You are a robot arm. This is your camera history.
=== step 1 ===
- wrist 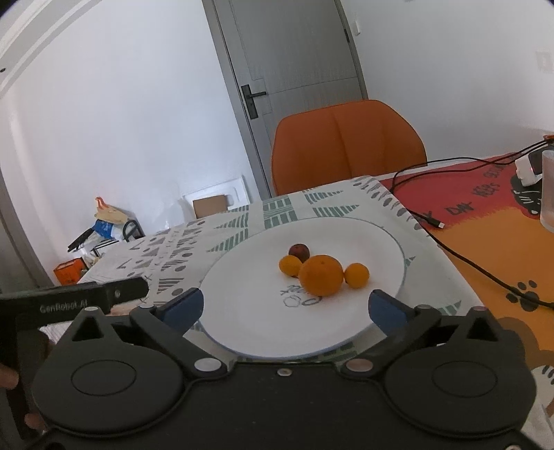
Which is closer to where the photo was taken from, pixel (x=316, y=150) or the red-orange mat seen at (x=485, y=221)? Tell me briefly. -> The red-orange mat seen at (x=485, y=221) sits closer.
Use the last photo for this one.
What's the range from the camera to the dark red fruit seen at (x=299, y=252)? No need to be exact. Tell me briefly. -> Roughly 297 millimetres.
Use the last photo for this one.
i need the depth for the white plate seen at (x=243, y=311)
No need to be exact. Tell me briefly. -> Looks like 247 millimetres.
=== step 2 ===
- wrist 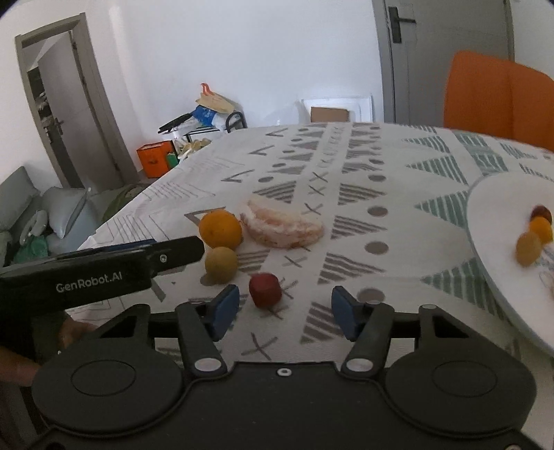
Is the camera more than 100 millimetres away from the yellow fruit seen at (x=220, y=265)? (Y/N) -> Y.
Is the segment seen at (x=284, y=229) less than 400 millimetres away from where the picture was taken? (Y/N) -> Y.
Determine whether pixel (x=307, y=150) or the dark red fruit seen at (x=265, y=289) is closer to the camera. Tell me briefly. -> Closer: the dark red fruit seen at (x=265, y=289)
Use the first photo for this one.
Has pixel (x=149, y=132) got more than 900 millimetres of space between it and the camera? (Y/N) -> Y.
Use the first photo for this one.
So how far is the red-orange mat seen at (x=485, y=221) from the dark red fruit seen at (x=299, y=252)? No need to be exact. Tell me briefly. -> 264 millimetres
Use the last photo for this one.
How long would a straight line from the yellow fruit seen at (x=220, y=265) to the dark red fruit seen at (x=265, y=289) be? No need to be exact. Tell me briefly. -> It's about 43 millimetres.
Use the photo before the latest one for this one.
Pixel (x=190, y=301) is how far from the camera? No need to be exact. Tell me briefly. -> That's 110 millimetres.
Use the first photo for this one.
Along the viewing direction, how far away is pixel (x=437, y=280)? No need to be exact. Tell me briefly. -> Estimated at 212 millimetres.
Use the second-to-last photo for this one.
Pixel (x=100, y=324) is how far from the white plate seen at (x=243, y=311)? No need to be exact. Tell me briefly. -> ~191 millimetres
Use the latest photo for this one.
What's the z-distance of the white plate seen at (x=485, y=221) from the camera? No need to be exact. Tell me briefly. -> 152 millimetres or so.
